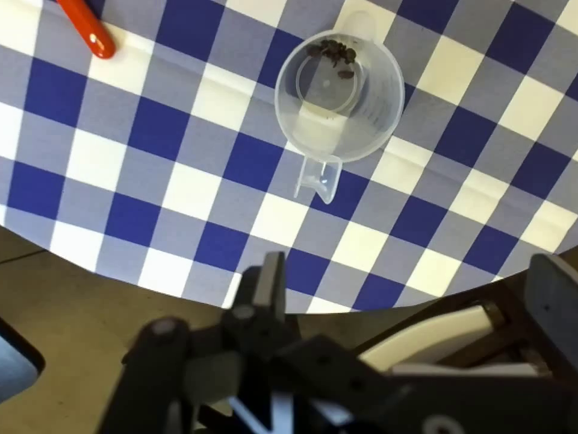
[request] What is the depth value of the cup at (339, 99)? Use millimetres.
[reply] 368 mm
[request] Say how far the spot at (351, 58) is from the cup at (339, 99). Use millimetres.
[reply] 33 mm
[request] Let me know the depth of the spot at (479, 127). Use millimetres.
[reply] 381 mm
